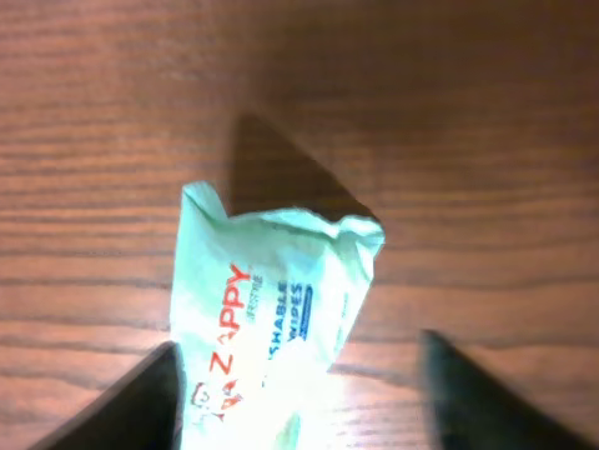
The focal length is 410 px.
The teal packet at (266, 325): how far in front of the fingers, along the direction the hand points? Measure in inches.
1.5in

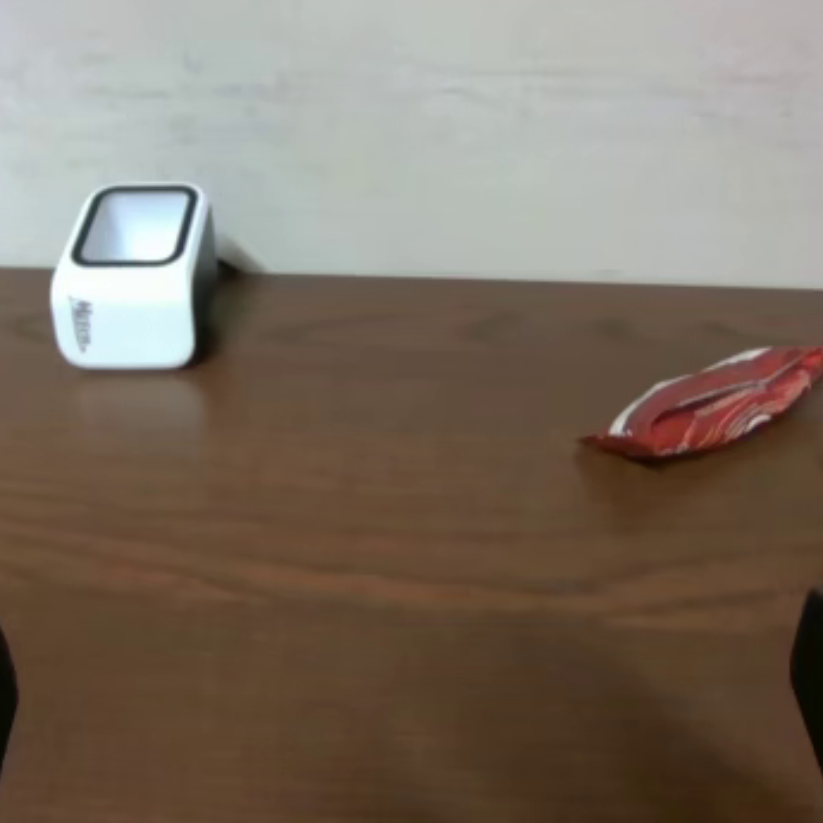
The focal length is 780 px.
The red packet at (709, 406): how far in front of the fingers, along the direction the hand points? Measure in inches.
11.6in

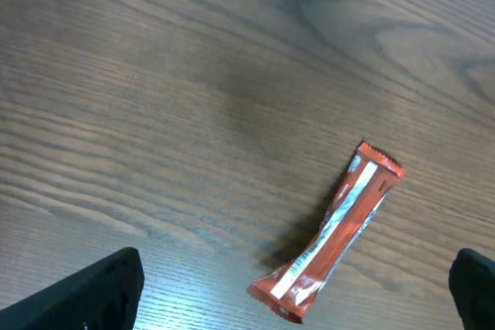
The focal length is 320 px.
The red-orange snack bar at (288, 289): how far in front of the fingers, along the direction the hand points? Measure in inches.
4.4in

